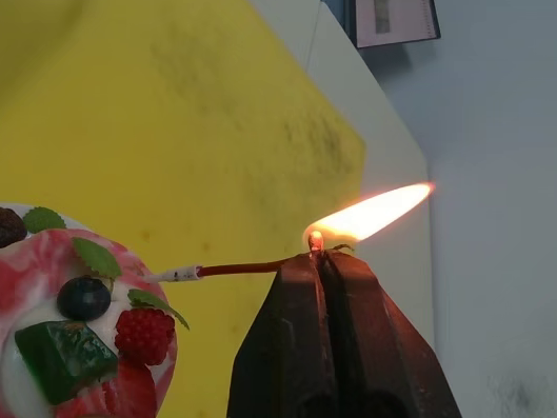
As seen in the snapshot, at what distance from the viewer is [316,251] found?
0.331ft

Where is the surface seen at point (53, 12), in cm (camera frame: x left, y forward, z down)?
(12.8, 23.9, -11.2)

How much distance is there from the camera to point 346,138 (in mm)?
517

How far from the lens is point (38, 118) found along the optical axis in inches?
8.43

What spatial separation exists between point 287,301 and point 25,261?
101 mm

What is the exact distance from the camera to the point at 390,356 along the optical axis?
6.3 cm

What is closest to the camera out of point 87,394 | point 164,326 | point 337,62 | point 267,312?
point 267,312

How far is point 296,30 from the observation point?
0.529 metres

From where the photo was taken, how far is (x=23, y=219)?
177 millimetres

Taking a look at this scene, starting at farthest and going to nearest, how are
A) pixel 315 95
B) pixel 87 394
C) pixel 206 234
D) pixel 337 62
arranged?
pixel 337 62 > pixel 315 95 > pixel 206 234 > pixel 87 394

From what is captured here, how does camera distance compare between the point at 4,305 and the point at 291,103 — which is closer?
the point at 4,305

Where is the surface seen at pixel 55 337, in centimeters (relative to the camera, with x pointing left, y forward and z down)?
(6.4, 11.8, 3.7)

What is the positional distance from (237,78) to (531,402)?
54.6cm

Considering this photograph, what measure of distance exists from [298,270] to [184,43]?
291mm

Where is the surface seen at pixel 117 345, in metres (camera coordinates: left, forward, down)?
(0.051, 0.130, 0.043)

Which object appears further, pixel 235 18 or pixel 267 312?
pixel 235 18

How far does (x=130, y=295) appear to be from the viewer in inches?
5.53

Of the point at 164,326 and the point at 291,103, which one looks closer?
the point at 164,326

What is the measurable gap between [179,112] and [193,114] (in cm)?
1.3

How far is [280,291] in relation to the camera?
76mm

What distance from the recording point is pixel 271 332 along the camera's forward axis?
0.070 metres

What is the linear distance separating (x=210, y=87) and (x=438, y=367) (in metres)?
0.308
